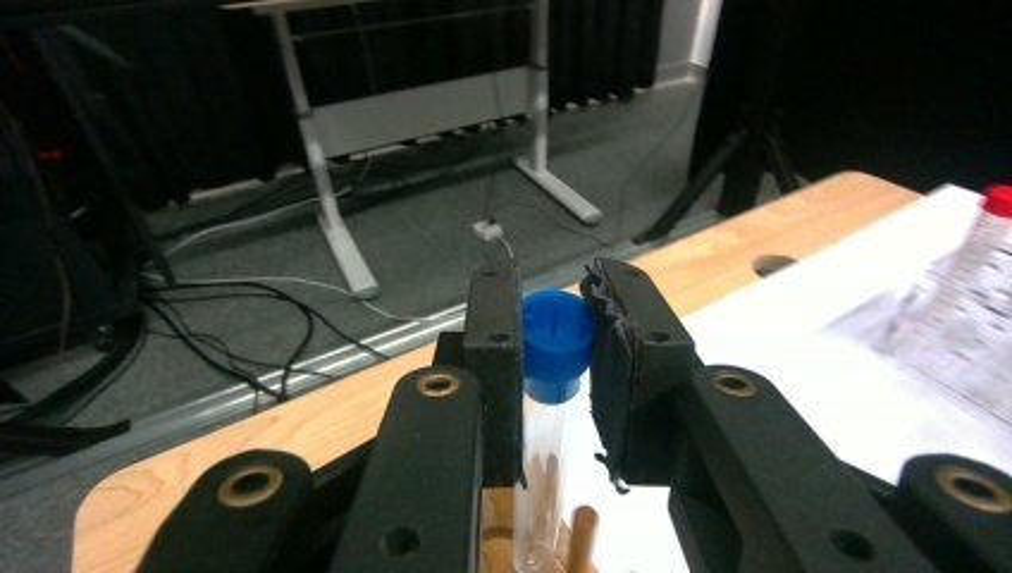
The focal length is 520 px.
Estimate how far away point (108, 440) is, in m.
1.044
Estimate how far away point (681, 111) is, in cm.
236.9
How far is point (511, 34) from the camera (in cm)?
192.7
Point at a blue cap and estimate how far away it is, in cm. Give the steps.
Position in the image: (557, 316)
Endpoints: (558, 292), (558, 402)
Size in the image = 402 − 292 = 110 px
True size ≈ 2.1 cm
Depth = focal length × true size / size in the image = 520 × 2.1 / 110 = 9.9 cm
